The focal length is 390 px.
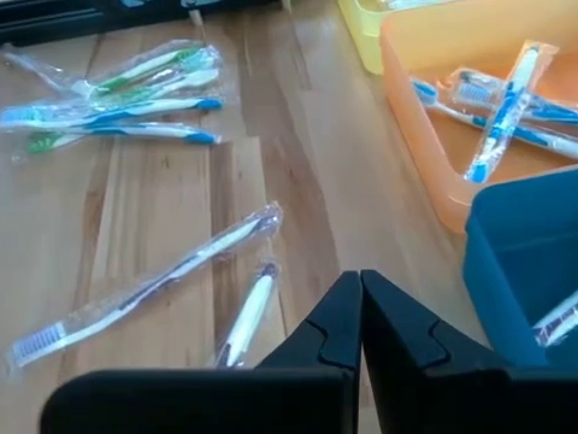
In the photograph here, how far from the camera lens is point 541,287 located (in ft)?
0.752

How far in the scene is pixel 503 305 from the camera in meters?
0.178

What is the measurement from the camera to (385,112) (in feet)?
1.110

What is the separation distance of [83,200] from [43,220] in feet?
0.105

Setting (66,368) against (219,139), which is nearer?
(66,368)

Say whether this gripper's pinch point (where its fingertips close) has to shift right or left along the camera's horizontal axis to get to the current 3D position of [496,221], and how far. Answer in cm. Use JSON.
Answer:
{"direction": "right", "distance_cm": 10.3}

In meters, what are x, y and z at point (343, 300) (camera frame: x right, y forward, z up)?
(0.012, 0.083, -0.018)

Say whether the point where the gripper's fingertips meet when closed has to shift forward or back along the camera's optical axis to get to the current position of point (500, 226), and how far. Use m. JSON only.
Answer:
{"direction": "forward", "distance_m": 0.120}

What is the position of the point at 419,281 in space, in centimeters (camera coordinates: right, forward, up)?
(8.5, 24.7, -4.2)

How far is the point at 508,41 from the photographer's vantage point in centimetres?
33.7

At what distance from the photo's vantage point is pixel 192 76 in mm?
390

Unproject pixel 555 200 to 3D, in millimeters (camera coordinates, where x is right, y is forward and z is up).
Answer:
(159, 217, 10)

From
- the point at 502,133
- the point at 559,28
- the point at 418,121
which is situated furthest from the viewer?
the point at 559,28

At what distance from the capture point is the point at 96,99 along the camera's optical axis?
0.378m

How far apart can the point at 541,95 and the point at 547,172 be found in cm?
14.7

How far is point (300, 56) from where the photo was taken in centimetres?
40.1

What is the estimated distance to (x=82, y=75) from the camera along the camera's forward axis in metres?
0.433

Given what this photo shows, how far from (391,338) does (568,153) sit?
288mm

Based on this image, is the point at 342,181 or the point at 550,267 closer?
the point at 550,267

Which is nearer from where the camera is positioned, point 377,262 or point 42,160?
point 377,262

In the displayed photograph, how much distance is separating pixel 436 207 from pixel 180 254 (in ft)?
0.609

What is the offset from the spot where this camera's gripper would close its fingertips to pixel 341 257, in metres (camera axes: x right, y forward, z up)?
(0.015, 0.159, -0.009)

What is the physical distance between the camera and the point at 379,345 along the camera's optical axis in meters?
0.079

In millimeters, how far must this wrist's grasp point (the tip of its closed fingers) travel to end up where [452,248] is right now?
173

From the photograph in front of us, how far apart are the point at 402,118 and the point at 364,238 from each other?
103mm

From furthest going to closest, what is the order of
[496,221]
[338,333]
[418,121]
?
[418,121]
[496,221]
[338,333]

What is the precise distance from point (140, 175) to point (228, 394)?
1.081 feet
